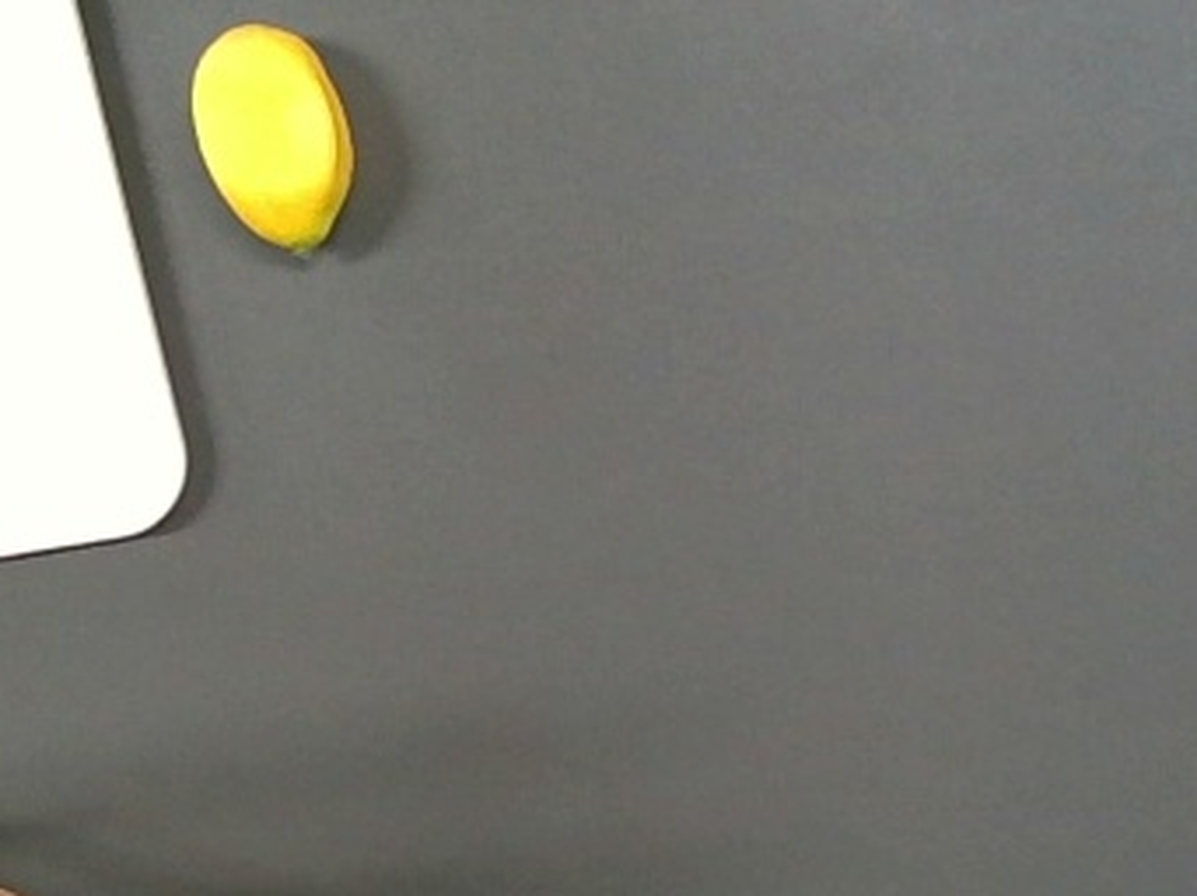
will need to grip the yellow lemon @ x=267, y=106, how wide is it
about 5.7 cm
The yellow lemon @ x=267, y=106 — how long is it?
about 8.4 cm
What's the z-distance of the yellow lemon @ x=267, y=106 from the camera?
about 51.7 cm
